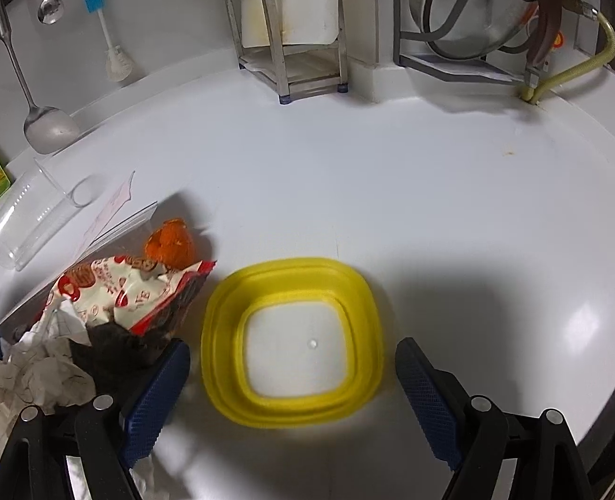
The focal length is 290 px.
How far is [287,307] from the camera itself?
138 millimetres

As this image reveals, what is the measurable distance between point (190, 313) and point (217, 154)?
0.15 metres

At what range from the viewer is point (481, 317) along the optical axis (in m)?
0.13

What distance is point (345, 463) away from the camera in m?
0.09

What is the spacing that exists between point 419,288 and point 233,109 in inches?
10.72

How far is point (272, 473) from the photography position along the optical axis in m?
0.09

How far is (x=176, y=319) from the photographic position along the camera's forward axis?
0.10 meters

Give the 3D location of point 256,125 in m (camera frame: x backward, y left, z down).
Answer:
(-0.259, 0.047, -0.122)

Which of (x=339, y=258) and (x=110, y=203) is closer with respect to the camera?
(x=339, y=258)

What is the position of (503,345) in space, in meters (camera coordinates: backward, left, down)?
(-0.114, -0.099, 0.045)

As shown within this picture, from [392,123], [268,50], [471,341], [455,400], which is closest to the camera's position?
[455,400]

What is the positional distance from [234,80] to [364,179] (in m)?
0.31

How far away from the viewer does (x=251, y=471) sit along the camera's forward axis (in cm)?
9.0

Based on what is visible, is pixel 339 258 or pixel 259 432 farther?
pixel 339 258

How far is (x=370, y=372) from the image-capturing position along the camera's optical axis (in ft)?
0.36

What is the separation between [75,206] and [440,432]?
32.6 cm

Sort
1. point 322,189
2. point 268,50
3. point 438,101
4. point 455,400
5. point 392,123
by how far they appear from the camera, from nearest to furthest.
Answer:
1. point 455,400
2. point 322,189
3. point 392,123
4. point 438,101
5. point 268,50

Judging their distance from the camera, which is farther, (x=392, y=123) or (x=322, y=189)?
(x=392, y=123)

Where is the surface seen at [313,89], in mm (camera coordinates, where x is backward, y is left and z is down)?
(-288, -9, -179)

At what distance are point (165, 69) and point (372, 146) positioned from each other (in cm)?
38.5

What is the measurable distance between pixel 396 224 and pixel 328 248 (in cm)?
4.4

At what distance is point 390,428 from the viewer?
9.9cm

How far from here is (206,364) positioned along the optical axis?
11.4 centimetres
